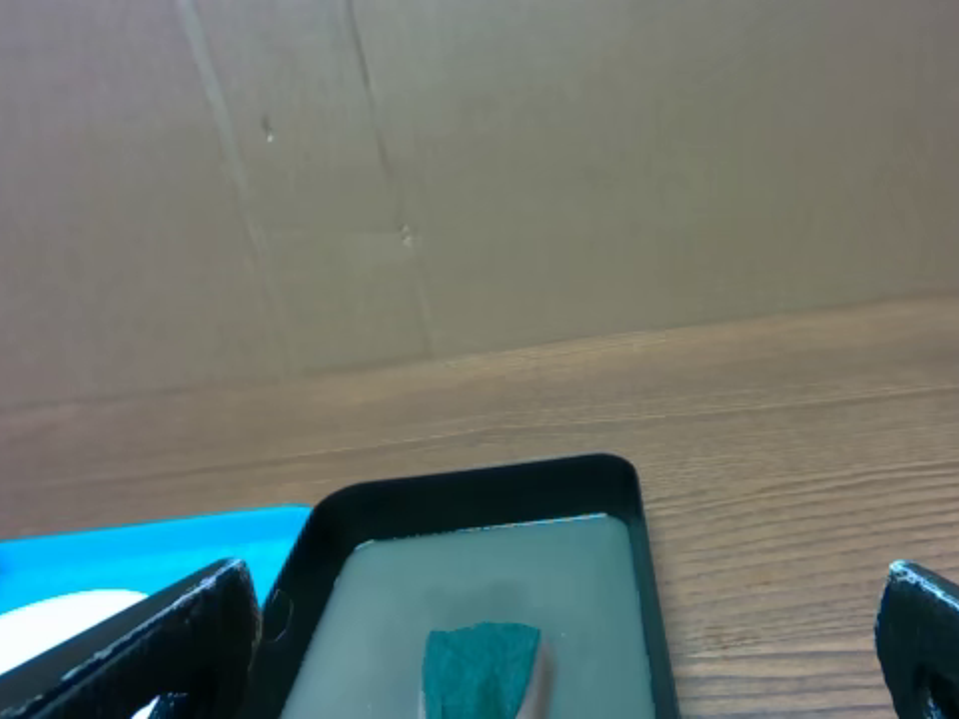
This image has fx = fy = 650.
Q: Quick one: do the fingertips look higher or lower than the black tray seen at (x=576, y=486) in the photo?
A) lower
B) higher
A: A
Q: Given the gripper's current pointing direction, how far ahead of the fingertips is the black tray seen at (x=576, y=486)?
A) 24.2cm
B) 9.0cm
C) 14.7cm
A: A
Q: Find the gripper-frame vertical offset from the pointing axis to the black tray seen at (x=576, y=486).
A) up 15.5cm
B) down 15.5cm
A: B
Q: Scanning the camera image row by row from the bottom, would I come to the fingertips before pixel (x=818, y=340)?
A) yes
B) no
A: A
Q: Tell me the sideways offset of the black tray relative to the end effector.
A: right 0.6cm
